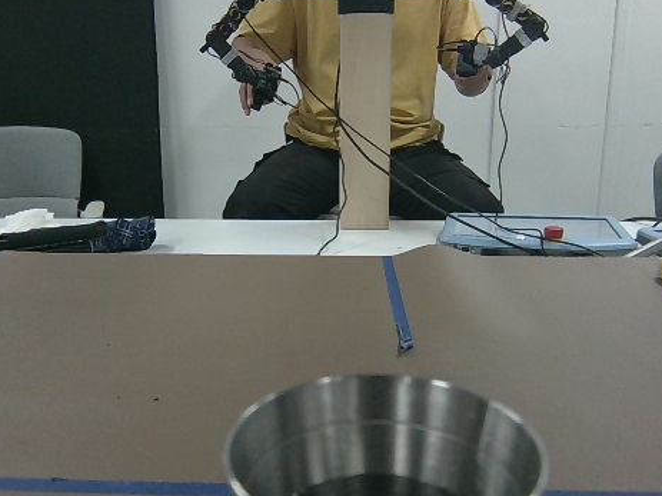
front-most of the point at column 578, row 358, the point at column 26, row 37: The point at column 578, row 358.
the point at column 157, row 112 camera depth: 2.3 m.
range to the point at column 455, row 303: 0.5 m.
greater camera distance (the point at column 519, row 159, the point at column 253, row 70): The point at column 519, row 159.
